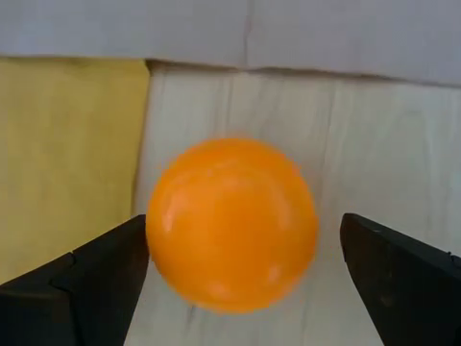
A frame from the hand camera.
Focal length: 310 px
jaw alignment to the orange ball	left 4 mm, up 14 mm
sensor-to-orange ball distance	83 mm
